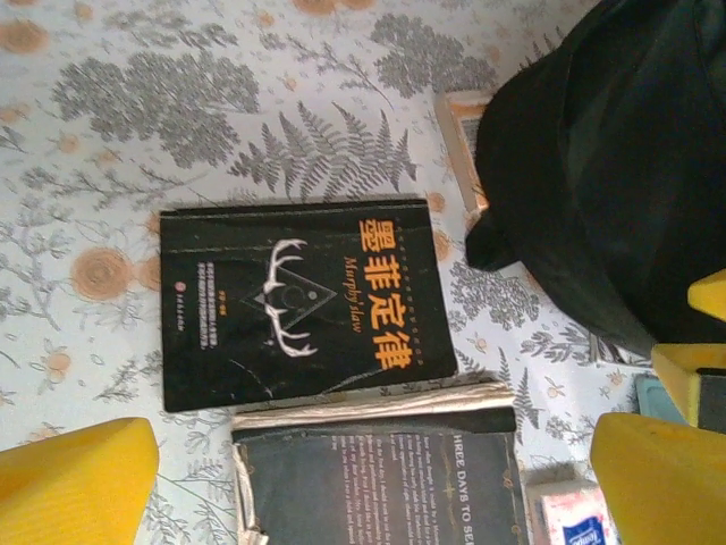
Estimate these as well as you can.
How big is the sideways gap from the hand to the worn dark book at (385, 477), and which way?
right by 0.4 inches
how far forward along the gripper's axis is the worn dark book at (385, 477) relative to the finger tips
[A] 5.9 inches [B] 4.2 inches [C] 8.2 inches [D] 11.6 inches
[A]
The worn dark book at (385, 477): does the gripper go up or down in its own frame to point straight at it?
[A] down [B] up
[A]
